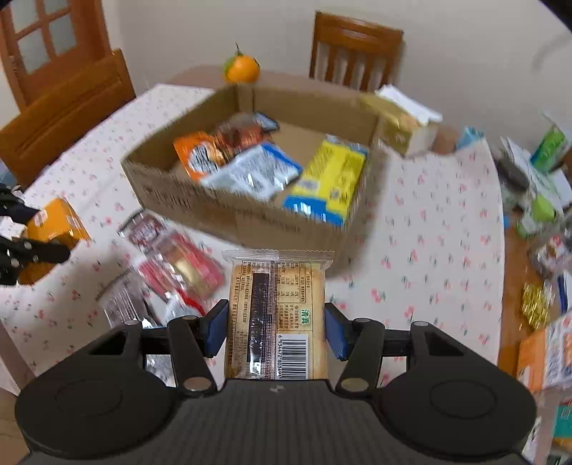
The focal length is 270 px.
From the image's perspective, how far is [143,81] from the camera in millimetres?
1526

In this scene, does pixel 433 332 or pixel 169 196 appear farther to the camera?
pixel 169 196

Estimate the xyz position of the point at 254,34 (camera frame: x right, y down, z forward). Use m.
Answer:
(-0.119, -1.062, 1.025)

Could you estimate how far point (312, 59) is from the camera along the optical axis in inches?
38.21

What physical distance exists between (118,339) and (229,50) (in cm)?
154.5

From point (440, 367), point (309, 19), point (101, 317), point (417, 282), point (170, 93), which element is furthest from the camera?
point (309, 19)

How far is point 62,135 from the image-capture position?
0.42 meters

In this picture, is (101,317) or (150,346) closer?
(150,346)

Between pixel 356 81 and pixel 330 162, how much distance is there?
98.0cm

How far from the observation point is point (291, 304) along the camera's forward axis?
133 mm

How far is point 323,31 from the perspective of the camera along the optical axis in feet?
2.80

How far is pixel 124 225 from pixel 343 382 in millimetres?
322

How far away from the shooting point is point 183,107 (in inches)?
18.31

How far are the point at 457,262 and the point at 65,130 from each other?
2.600 ft

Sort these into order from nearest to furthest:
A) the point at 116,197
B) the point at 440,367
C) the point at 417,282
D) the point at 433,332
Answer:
the point at 440,367
the point at 433,332
the point at 417,282
the point at 116,197

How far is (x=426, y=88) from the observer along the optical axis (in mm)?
908

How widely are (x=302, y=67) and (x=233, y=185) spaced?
3.783 feet

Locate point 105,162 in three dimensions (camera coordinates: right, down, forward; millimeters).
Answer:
(-293, -140, 367)

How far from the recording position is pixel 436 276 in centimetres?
27.2

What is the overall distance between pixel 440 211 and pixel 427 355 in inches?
13.22

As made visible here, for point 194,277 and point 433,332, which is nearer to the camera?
point 433,332

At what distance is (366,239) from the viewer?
297 mm

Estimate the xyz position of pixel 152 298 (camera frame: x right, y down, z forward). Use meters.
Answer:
(-0.128, 0.054, 0.247)
